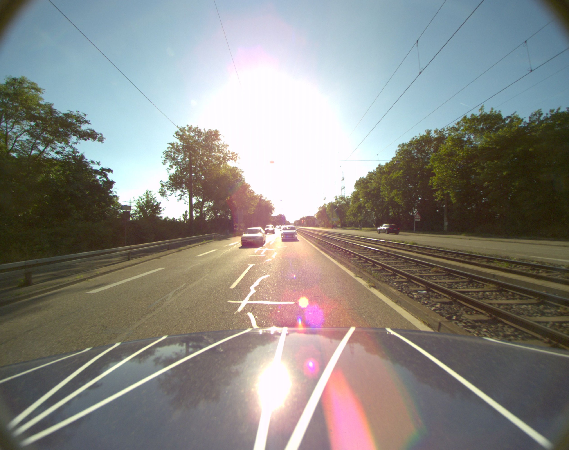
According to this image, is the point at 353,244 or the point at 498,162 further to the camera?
the point at 498,162

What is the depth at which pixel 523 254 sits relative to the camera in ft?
35.6

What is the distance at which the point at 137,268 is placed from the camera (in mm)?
8662

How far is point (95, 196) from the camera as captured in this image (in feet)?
49.1

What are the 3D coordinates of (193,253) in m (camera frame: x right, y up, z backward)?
(-5.99, -1.69, -12.94)

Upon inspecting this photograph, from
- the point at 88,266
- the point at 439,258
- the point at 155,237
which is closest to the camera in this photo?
the point at 88,266

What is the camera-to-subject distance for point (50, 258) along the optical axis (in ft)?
29.5

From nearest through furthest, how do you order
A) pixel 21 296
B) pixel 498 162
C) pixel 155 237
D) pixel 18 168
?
1. pixel 21 296
2. pixel 18 168
3. pixel 155 237
4. pixel 498 162

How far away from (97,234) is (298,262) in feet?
38.7

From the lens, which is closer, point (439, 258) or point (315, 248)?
point (439, 258)

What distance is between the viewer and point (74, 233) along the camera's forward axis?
10493 mm

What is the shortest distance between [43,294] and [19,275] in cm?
74

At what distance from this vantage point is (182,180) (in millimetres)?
27198

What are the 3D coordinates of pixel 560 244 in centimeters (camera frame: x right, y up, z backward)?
(2195, -135, -1594)

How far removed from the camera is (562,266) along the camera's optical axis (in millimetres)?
7654

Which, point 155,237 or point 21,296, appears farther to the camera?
point 155,237

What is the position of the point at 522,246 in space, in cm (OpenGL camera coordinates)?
(1859, -154, -1569)

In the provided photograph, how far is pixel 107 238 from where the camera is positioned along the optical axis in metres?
12.3

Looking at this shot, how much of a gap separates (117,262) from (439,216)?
39.8 meters

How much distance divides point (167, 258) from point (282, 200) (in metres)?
39.5

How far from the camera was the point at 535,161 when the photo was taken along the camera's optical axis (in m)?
18.4

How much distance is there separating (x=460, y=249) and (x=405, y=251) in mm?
3995

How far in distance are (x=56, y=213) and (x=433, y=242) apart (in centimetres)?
3045
